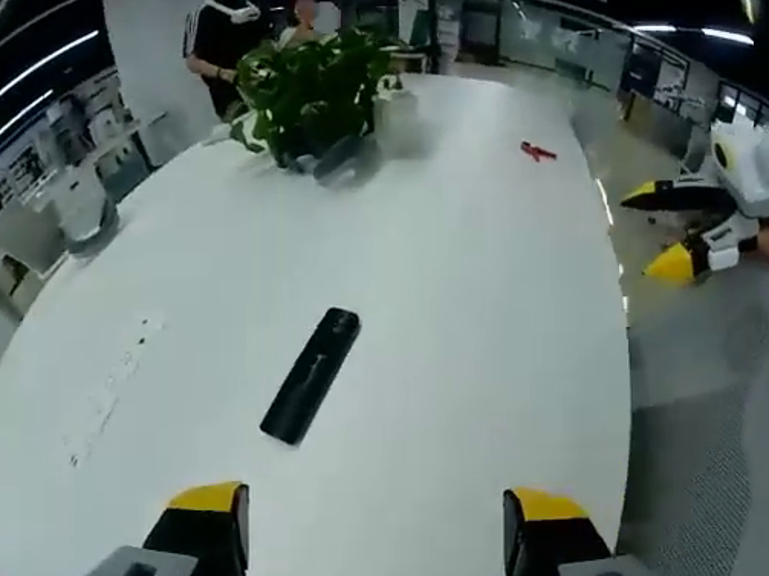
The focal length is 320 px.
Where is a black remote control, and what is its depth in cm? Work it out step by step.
Position in the image: (312, 375)
Opposite edges: (294, 365), (331, 384)
Apparent size = √((331 − 294)² + (384 − 365)²) = 42 px
Physical size ≈ 4.1 cm
Distance = focal length × physical size ÷ apparent size = 320 × 4.1 ÷ 42 = 31.2 cm
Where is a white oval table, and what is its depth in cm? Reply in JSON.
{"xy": [454, 333], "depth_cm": 33.5}
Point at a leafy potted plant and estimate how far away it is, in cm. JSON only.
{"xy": [317, 89], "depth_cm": 46.1}
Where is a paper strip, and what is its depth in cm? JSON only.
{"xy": [110, 387], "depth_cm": 31.9}
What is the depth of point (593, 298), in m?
0.350
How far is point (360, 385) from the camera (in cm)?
30.8
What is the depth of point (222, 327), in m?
0.362
